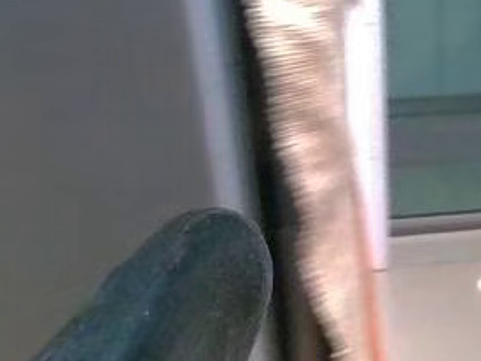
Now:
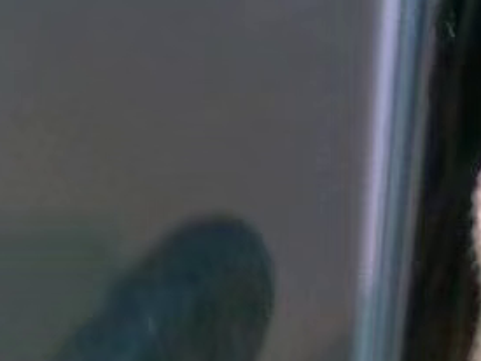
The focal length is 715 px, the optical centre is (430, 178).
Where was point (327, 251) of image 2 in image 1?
[153, 56]
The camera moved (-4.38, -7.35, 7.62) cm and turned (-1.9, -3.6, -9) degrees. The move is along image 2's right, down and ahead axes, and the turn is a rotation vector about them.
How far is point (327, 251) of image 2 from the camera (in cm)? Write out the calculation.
Same point in image 1: (153, 56)
Lens distortion: small
Corrected for the turn = (153, 56) rotated by (1.9, 3.6, 9) degrees = (225, -4)
Disparity in y = -4 - 251 = -255 px
Pixels from centre = -4 - 178 = -182 px
Depth = (focal length * move down - pixels from centre * move ahead) / disparity = (715 * (-7.35) - (-182) * 7.62) / (-255) = (-5255.25 - (-1386.84)) / (-255) = -3868.41 / (-255) = 15.2 cm
